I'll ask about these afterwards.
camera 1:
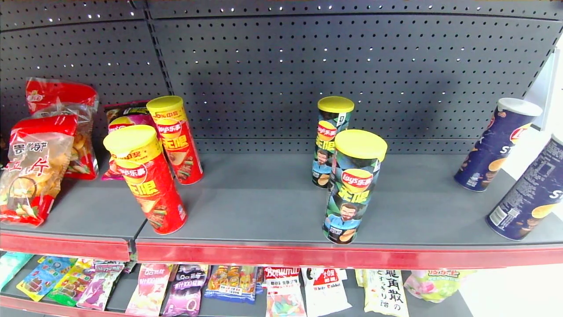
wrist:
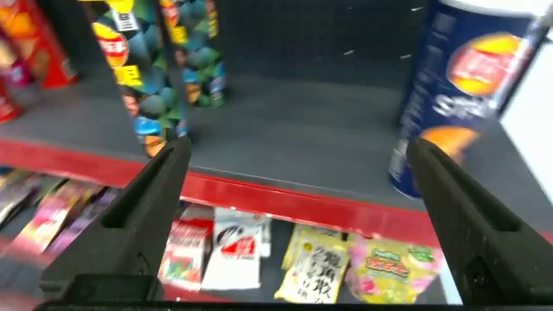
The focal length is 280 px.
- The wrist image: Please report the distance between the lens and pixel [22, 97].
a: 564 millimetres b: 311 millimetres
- a
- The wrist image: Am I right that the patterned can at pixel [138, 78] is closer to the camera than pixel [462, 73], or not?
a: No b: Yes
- a
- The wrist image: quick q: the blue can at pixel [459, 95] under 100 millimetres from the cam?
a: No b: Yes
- a
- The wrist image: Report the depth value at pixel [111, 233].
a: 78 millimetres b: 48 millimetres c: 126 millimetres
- a
